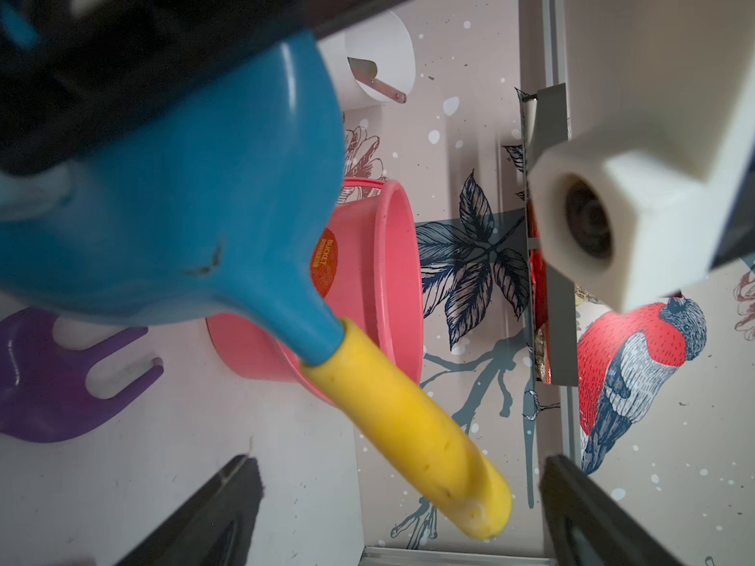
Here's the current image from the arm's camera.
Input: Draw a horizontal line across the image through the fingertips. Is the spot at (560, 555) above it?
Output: No
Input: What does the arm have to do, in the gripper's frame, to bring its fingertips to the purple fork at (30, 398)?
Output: 18.7 cm left, 3.1 cm down, 5.7 cm forward
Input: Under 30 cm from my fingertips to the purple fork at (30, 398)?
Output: Yes
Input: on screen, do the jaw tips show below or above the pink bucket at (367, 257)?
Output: Below
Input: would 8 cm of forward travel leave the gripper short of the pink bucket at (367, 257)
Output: Yes
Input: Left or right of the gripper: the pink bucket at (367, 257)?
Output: left
